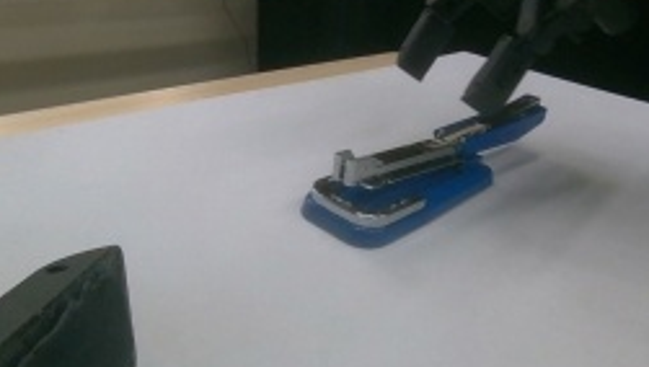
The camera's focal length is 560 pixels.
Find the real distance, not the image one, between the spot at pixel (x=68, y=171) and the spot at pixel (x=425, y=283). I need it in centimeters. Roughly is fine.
23cm
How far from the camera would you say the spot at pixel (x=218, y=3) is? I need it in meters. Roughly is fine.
1.62m
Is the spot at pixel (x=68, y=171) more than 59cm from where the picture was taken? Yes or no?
No
